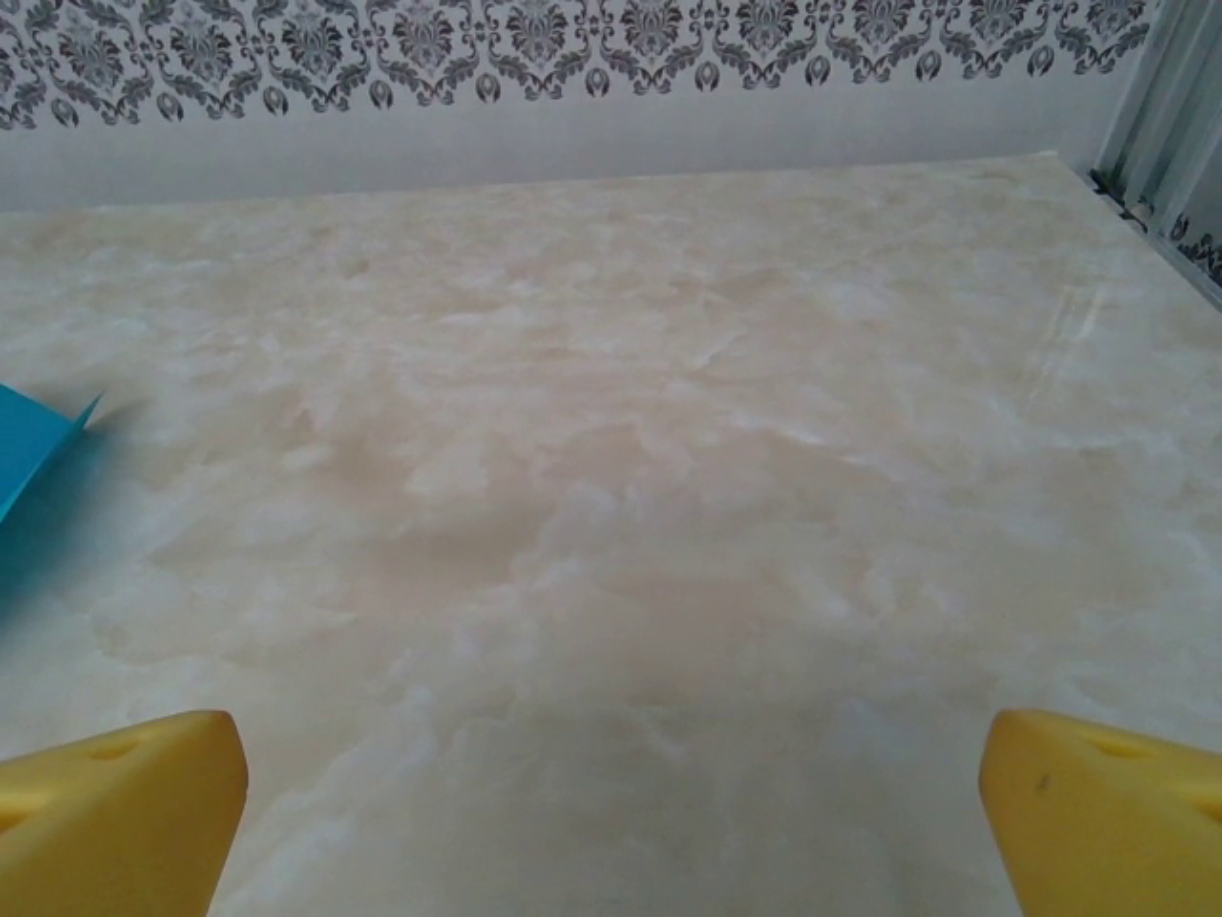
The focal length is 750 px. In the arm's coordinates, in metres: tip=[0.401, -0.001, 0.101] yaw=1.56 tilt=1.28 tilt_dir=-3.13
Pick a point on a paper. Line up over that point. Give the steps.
Paper: pixel (35, 434)
Spot straight below the gripper: below the image
Error right in the image ≈ -0.205 m
Error up in the image ≈ 0.153 m
Image right, in the arm's axes = (cos(yaw), sin(yaw)) = (cos(1.56), sin(1.56)) = (0.011, 1.000)
Image up, in the arm's axes = (-sin(yaw), cos(yaw)) = (-1.000, 0.011)
Move = error right × image right + error up × image up = -0.205 × (0.011, 1.000) + 0.153 × (-1.000, 0.011) = (-0.155, -0.203) m
Target = tip + move = (0.401, -0.001) + (-0.155, -0.203) = (0.246, -0.204) m
Distance to move = √((-0.155)² + (-0.203)²) = 0.255 m
Already lined up (within 0.02 m)? 0.255 ≥ 0.02, so no
